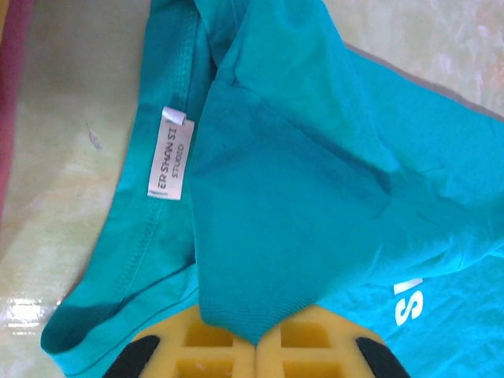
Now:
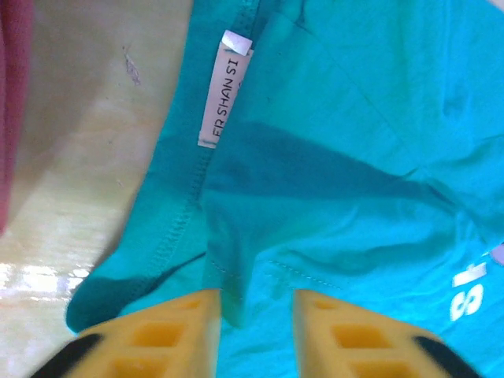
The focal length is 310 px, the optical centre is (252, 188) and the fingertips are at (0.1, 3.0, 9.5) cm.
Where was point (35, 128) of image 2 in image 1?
[17, 189]
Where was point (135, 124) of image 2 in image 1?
[98, 180]
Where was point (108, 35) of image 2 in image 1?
[75, 116]
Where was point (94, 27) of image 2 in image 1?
[64, 111]
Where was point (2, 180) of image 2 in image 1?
out of view
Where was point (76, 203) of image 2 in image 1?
[52, 244]
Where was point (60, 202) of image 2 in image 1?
[39, 244]
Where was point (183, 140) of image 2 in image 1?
[136, 191]
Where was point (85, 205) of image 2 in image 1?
[59, 246]
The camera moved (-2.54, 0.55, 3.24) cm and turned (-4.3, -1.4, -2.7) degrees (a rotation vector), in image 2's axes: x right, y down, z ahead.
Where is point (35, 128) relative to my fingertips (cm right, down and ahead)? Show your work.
Same point in image 1: (17, 189)
Lens distortion: small
With the camera's turn undone = (17, 189) rotated by (4.3, 1.4, 2.7) degrees = (29, 155)
Parallax in y = 155 − 128 = 27 px
Pixels from centre = 155 − 188 = -33 px
Depth = (focal length × move down − pixels from centre × move ahead) / parallax = (310 × 0.55 − (-33) × 3.24) / 27 = (170.5 − (-106.92)) / 27 = 277.42 / 27 = 10.3 cm
Right of the camera = (x − centre x) × depth / focal length = (35 − 252) × 10.3 / 310 = -7.2 cm
Down from the camera = (y − centre y) × depth / focal length = (128 − 188) × 10.3 / 310 = -2.0 cm
From the fingertips = (right, down, depth) − fingertips = (-7.2, -2.0, 10.3) − (0.1, 3.0, 9.5) = (-7.3, -5.0, 0.8) cm
Between the fingers? no
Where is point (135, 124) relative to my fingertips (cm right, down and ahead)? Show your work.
Same point in image 1: (98, 180)
Lens distortion: small
With the camera's turn undone = (98, 180) rotated by (4.3, 1.4, 2.7) degrees = (108, 150)
Parallax in x = 108 − 135 = -27 px
Pixels from centre = 108 − 252 = -144 px
Depth = (focal length × move right − pixels from centre × move ahead) / parallax = (310 × (-2.54) − (-144) × 3.24) / (-27) = (-787.4 − (-466.56)) / (-27) = -320.84 / (-27) = 11.9 cm
Right of the camera = (x − centre x) × depth / focal length = (135 − 252) × 11.9 / 310 = -4.5 cm
Down from the camera = (y − centre y) × depth / focal length = (124 − 188) × 11.9 / 310 = -2.5 cm
From the fingertips = (right, down, depth) − fingertips = (-4.5, -2.5, 11.9) − (0.1, 3.0, 9.5) = (-4.6, -5.5, 2.4) cm
Between the fingers? no
